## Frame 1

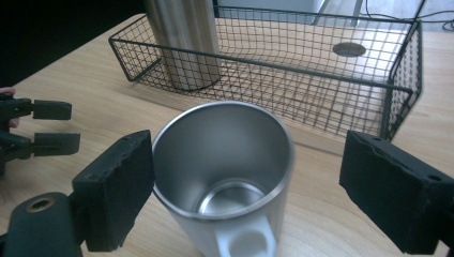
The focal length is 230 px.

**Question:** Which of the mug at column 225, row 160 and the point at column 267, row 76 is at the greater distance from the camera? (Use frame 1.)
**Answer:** the point at column 267, row 76

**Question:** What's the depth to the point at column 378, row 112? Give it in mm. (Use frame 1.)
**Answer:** approximately 274 mm

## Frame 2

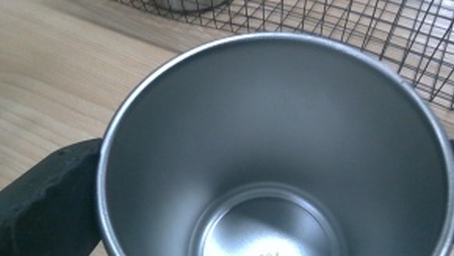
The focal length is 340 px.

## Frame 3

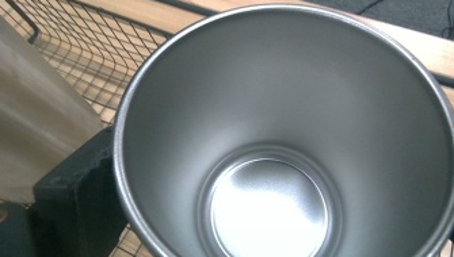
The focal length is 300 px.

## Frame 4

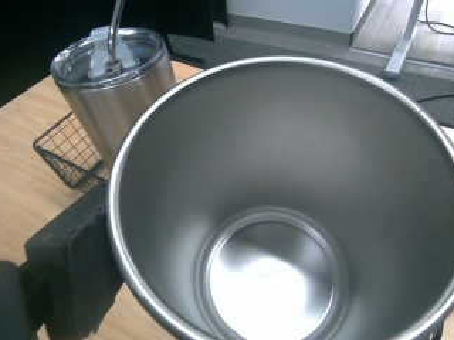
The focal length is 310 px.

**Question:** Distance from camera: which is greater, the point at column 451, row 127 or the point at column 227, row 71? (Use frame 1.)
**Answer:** the point at column 227, row 71

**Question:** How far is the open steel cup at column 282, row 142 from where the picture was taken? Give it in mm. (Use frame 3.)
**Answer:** approximately 115 mm

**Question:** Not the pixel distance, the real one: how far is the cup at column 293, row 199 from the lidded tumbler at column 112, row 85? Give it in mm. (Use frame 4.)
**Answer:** approximately 166 mm

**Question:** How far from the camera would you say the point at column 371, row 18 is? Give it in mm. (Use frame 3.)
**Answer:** approximately 1091 mm

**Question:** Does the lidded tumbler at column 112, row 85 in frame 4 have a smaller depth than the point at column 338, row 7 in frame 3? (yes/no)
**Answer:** yes

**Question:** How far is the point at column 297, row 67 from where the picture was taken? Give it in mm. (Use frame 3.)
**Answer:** approximately 93 mm

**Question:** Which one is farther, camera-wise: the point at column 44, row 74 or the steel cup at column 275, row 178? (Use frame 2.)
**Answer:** the point at column 44, row 74

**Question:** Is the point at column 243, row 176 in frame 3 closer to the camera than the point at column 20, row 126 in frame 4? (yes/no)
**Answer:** yes

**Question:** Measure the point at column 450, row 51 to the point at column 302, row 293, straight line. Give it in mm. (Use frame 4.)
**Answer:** approximately 1962 mm

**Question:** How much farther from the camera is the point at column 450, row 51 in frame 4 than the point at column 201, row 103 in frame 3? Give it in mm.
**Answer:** 1437 mm

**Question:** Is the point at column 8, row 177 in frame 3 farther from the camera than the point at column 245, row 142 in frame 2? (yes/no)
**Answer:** yes

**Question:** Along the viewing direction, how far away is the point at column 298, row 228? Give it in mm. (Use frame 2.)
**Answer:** approximately 115 mm

